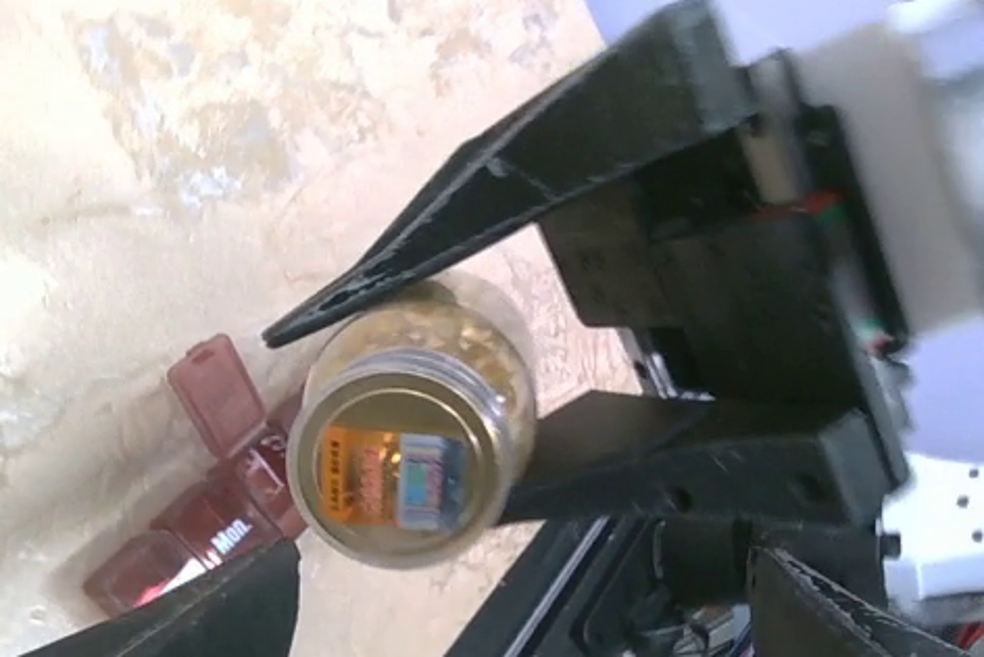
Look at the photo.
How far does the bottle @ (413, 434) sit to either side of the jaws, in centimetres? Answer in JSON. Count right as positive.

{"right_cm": -1.8}

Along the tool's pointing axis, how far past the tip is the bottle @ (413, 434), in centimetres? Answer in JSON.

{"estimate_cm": 1.4}

